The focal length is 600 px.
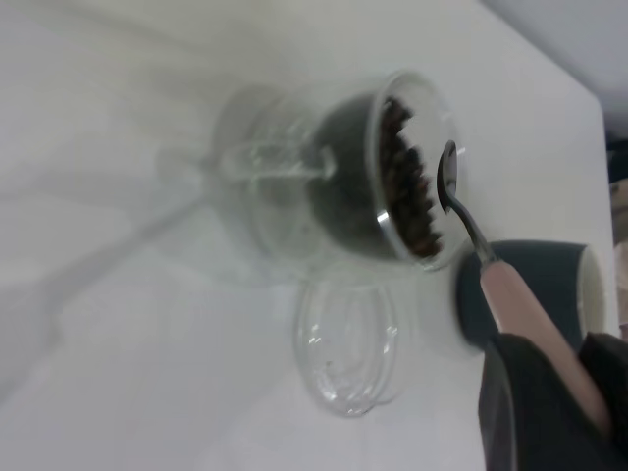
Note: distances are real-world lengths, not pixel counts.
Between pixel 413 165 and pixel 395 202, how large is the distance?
23 millimetres

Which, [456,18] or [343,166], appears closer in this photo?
[343,166]

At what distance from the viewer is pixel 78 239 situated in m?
0.217

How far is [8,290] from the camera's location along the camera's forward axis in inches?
7.70

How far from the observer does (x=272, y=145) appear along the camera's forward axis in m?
0.306

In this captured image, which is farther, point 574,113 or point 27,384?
point 574,113

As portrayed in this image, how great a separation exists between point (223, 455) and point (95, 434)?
66 millimetres

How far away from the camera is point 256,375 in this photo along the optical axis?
28.5 centimetres

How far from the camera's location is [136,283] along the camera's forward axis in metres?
0.235

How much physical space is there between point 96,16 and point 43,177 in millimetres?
69

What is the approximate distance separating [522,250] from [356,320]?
15.4 cm

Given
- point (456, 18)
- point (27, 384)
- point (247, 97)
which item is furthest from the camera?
point (456, 18)

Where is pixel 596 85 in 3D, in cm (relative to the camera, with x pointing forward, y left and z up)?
(82.8, -37.5, 21.4)

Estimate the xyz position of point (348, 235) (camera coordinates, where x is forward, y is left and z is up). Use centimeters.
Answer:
(24.7, -1.2, 0.3)

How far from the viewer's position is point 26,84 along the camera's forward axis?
20.7 centimetres

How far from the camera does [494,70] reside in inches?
22.11

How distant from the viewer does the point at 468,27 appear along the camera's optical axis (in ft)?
1.713

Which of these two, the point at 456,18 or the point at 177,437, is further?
the point at 456,18

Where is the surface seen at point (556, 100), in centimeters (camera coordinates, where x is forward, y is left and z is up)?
(71.7, -27.9, 16.8)

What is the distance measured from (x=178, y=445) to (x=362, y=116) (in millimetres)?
152

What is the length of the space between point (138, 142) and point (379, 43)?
215 mm

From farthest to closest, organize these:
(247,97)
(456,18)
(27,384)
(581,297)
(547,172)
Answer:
1. (547,172)
2. (456,18)
3. (581,297)
4. (247,97)
5. (27,384)

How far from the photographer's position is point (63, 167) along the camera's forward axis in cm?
21.5
